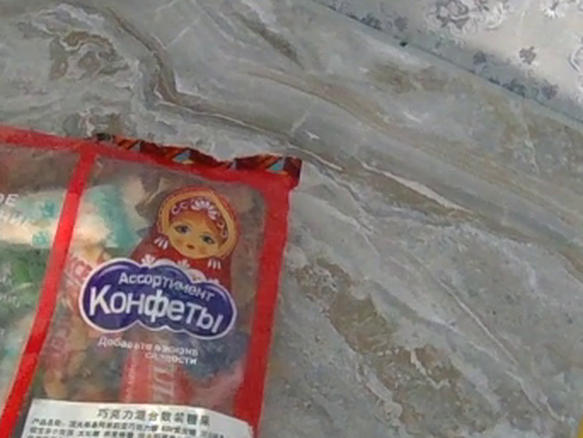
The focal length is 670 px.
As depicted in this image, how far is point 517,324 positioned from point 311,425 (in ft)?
0.419

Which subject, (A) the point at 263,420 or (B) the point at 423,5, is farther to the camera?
(B) the point at 423,5

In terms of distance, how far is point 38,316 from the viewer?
11.07 inches

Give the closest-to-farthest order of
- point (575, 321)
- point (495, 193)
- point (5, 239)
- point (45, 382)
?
1. point (45, 382)
2. point (5, 239)
3. point (575, 321)
4. point (495, 193)

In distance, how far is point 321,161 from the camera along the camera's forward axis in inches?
16.01

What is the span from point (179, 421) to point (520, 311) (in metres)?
0.203

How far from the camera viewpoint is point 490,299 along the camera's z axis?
37.2 cm

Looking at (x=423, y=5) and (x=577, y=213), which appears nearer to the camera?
(x=577, y=213)

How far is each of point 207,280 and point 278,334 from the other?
0.062m

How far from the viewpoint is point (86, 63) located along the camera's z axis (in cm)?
42.0

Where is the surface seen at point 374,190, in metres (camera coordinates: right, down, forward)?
(0.048, -0.017, 0.400)

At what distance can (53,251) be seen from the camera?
0.965 feet

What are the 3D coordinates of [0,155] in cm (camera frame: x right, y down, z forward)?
(-14.3, -3.1, 31.5)

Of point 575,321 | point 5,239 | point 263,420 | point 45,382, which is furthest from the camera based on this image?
point 575,321

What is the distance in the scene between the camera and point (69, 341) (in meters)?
0.277

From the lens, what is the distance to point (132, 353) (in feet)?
0.906

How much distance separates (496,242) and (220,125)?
17.7cm

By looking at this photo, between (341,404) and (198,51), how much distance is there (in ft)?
0.815

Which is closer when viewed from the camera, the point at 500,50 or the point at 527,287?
the point at 527,287

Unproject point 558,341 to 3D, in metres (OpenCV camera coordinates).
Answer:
(0.140, 0.064, 0.364)

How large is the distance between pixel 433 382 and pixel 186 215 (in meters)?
0.148

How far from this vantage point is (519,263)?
0.388 m

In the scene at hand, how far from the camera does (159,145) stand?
0.349 metres
